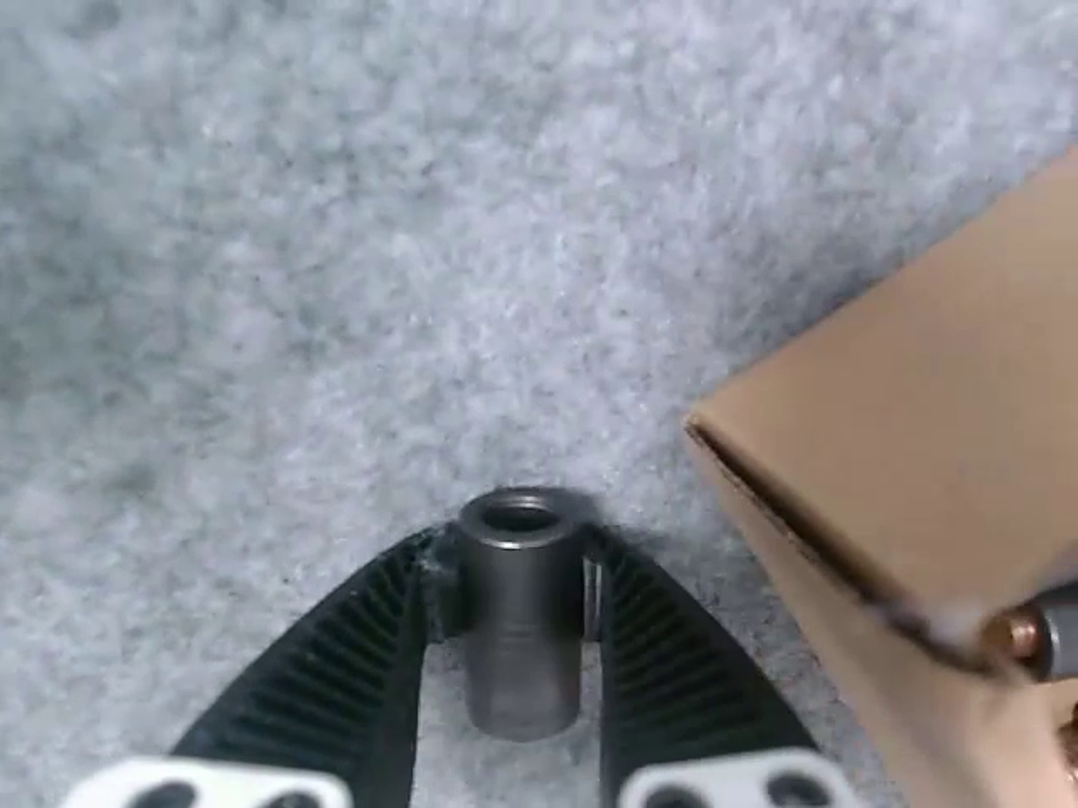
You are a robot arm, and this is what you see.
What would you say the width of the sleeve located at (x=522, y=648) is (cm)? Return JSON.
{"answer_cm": 1.9}
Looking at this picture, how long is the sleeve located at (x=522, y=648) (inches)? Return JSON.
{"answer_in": 1.5}
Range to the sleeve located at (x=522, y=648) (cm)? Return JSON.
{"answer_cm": 10.8}
